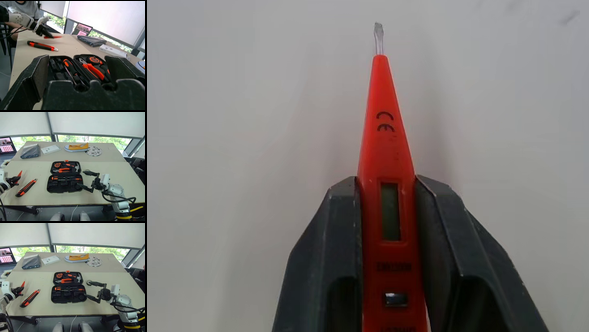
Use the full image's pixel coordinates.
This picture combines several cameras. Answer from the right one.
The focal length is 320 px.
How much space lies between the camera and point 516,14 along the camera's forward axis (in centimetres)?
16.9

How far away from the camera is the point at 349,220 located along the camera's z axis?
0.070m

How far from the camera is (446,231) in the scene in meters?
0.066

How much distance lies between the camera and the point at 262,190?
0.109 m

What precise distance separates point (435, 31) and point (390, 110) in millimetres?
82

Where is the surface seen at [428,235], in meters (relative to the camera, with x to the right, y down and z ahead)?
(0.014, 0.016, 0.074)

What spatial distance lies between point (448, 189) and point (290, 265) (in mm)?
42

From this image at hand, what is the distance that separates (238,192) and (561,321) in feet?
0.353

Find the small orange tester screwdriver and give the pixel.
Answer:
[382, 138]

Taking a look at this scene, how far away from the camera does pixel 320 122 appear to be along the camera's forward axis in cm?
12.6

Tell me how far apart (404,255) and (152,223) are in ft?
0.279

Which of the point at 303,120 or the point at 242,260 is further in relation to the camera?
the point at 303,120

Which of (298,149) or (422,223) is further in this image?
(298,149)

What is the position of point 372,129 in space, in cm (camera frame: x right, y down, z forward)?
(0.1, -1.1, 9.4)

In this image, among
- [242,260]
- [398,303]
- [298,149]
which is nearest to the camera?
[398,303]

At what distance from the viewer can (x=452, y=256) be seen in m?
0.062

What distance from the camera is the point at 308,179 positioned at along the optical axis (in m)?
0.110

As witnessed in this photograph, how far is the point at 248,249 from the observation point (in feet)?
0.321
